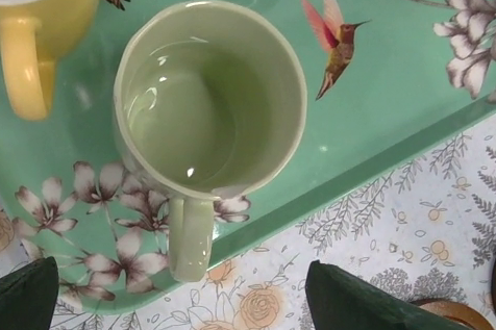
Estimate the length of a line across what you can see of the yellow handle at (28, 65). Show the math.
True span ≈ 4.0 cm
Opposite edges: (22, 18), (35, 118)
Apparent span = √((35 - 22)² + (118 - 18)²) = 101 px
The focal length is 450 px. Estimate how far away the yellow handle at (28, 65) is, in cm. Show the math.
Depth = focal length × true span / apparent span = 450 × 4.0 / 101 = 17.8 cm
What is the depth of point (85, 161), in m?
0.27
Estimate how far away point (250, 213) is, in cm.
29.3
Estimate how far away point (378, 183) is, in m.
0.32
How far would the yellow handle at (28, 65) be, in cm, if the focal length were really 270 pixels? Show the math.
Depth = focal length × true span / apparent span = 270 × 4.0 / 101 = 10.7 cm
